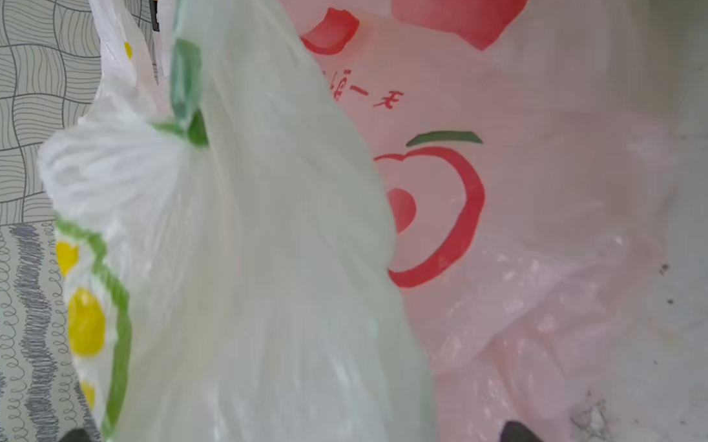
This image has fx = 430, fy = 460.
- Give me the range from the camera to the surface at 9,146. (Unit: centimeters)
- ~46.8 cm.
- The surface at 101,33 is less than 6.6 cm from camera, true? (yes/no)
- No.
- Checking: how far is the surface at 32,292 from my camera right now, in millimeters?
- ~489 mm.
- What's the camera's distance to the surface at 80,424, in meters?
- ~0.536 m.
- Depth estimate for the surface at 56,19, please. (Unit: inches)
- ~19.8 in.
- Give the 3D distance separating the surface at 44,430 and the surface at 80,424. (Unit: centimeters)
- ~4.3 cm.
